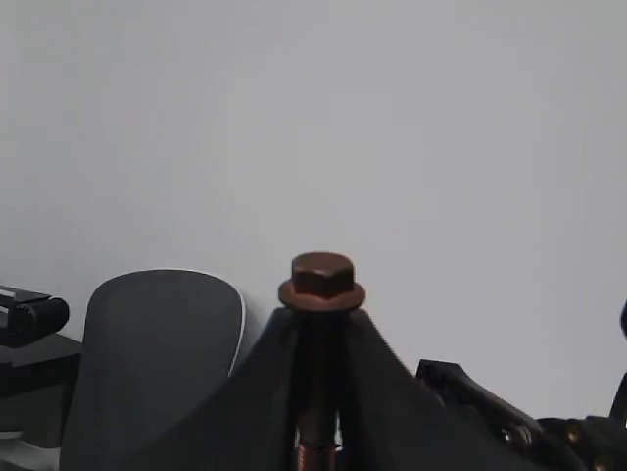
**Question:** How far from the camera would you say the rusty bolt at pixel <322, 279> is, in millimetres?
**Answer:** 99mm or so.

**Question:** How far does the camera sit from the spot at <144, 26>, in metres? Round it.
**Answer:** It's about 1.14m away.

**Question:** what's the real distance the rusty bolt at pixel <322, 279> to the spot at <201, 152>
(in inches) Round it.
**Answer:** Estimated: 38in.

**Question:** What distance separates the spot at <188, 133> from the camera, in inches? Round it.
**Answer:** I'd estimate 41in.

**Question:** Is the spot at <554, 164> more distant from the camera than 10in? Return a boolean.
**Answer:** True

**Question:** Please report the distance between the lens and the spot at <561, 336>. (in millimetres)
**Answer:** It's about 667mm away.

